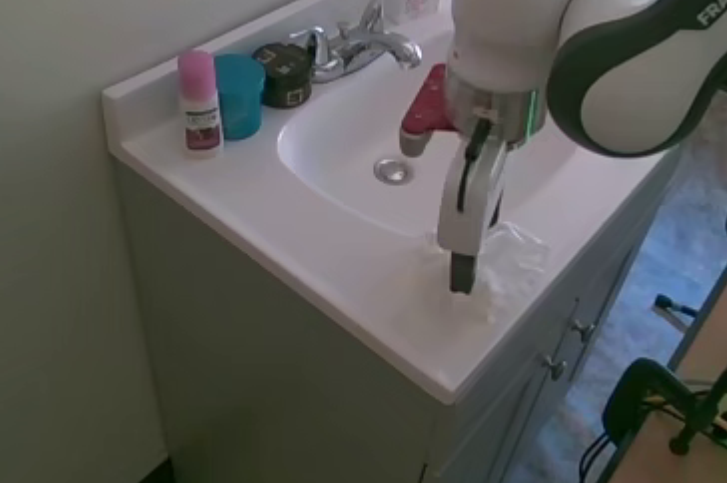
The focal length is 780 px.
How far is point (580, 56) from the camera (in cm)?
49.4
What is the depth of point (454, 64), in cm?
61.3
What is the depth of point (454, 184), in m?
0.601
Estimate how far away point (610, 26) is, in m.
0.497
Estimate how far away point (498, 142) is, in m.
0.630
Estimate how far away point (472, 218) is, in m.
0.608
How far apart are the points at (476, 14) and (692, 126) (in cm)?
17.1
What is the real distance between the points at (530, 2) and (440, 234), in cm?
19.6
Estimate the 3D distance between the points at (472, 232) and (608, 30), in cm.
19.9
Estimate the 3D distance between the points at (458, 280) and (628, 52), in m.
0.319
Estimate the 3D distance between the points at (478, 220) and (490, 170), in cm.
4.0
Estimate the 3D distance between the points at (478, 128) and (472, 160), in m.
0.040
